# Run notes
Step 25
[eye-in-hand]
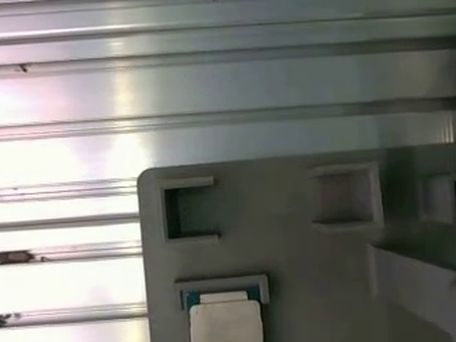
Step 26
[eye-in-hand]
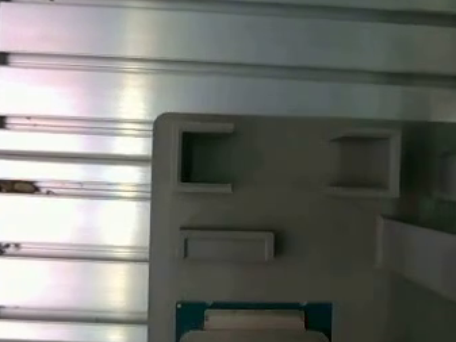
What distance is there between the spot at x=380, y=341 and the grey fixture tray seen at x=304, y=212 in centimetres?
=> 9.5
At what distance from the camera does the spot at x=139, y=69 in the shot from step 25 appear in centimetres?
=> 34.2
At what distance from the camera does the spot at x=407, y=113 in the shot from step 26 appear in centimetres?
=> 34.1
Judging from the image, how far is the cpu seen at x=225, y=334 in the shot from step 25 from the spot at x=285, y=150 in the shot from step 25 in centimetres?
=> 12.0
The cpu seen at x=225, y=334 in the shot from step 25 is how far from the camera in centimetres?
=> 31.8
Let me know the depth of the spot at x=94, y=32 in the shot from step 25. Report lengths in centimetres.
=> 34.3
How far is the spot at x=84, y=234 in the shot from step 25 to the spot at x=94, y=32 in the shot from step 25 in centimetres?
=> 12.9
